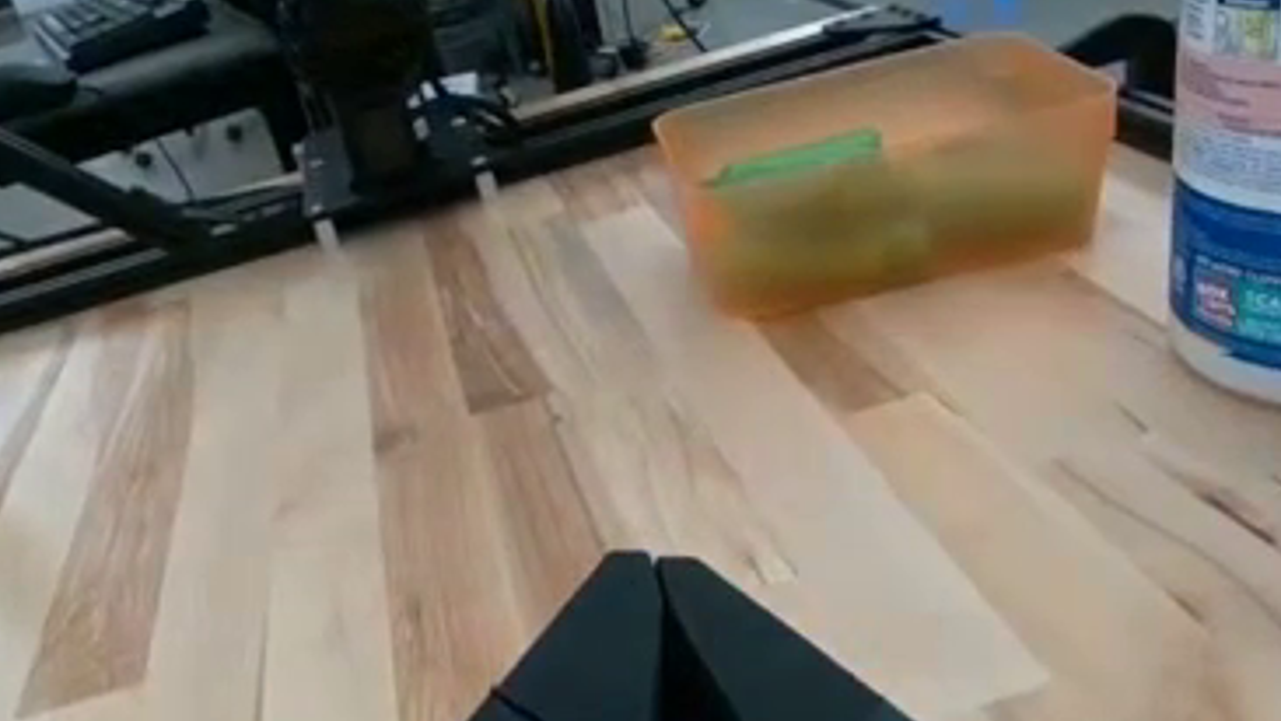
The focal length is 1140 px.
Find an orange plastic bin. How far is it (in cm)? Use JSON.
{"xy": [1006, 173], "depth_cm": 47.8}
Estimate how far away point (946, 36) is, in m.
0.752
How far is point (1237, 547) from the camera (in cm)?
32.4
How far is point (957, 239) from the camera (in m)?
0.494
